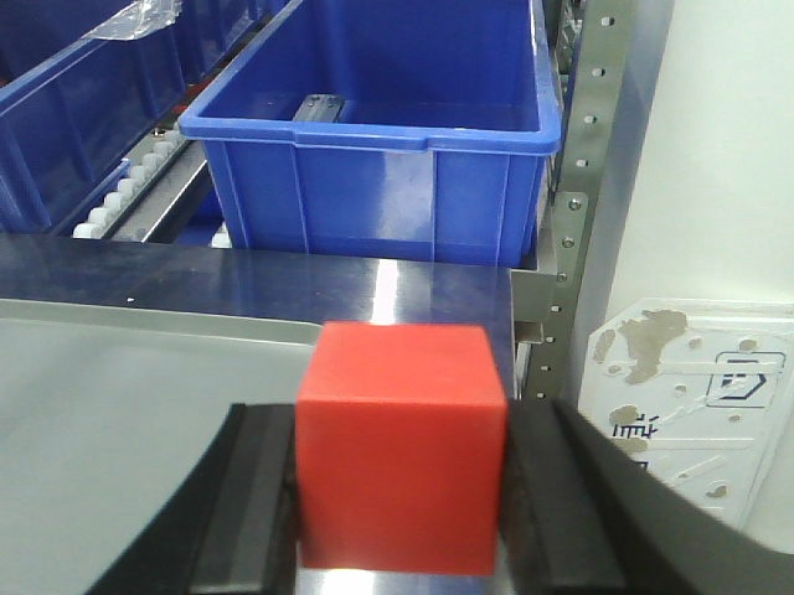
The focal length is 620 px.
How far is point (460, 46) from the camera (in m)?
0.896
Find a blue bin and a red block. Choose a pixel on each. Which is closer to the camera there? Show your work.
Blue bin: pixel (426, 170), depth: about 56.1 cm
Red block: pixel (401, 414), depth: about 9.9 cm
Depths: 9.9 < 56.1
Closer: red block
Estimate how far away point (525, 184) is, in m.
0.559
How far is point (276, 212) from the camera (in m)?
0.618
